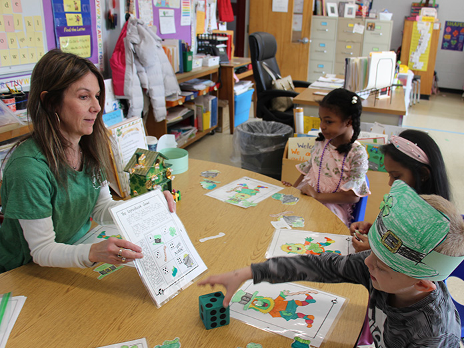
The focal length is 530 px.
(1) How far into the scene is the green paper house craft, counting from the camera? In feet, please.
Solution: 5.5
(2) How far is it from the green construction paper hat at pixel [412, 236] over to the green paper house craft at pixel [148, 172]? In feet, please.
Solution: 2.9
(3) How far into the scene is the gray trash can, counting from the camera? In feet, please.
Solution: 9.9
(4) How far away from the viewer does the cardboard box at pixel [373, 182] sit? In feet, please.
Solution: 8.2
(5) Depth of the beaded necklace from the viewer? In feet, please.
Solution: 6.7
